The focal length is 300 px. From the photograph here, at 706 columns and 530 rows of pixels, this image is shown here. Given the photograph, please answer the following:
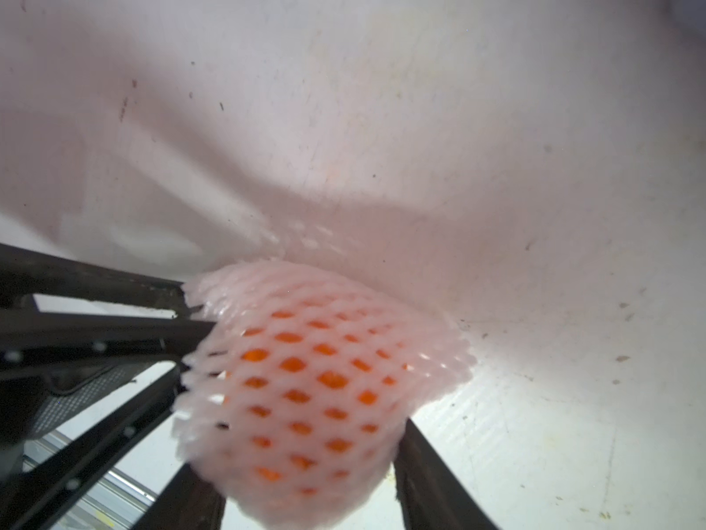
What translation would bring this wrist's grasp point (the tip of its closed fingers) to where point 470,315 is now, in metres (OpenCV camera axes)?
(0.058, -0.032, 0.032)

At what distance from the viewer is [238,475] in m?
0.066

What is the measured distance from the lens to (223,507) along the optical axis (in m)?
0.083

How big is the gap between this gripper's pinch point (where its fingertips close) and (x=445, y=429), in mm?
77

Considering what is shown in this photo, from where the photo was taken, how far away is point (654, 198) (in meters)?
0.108

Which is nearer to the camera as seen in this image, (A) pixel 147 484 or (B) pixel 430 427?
(B) pixel 430 427

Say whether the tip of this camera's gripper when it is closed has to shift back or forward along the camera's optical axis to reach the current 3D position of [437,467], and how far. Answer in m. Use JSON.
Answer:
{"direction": "back", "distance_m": 0.022}

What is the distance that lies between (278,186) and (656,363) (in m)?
0.155

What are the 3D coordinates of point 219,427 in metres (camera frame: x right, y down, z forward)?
(-0.033, 0.037, 0.069)

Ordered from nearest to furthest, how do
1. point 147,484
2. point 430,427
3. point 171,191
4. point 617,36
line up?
1. point 617,36
2. point 171,191
3. point 430,427
4. point 147,484

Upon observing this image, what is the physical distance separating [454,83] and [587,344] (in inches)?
4.05

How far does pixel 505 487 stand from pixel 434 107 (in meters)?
0.161

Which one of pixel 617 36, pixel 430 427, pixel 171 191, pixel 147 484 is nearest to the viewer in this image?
pixel 617 36

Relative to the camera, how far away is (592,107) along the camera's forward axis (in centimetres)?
10.1

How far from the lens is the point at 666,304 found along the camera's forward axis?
117 mm

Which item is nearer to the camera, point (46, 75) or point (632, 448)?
point (46, 75)

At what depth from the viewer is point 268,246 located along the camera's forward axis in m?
0.125

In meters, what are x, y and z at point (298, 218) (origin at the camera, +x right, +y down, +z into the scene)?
(-0.023, -0.018, 0.120)

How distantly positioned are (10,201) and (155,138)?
98 millimetres

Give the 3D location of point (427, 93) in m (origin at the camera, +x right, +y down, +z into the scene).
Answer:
(0.024, -0.053, 0.103)

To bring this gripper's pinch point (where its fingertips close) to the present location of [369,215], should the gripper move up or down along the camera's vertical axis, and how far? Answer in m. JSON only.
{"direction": "up", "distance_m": 0.068}

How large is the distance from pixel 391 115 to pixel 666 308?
11.4 cm

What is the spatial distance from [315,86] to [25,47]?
0.423 ft

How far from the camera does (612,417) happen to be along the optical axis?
0.437 ft

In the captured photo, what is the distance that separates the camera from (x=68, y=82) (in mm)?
111

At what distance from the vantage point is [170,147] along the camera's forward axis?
4.55 inches
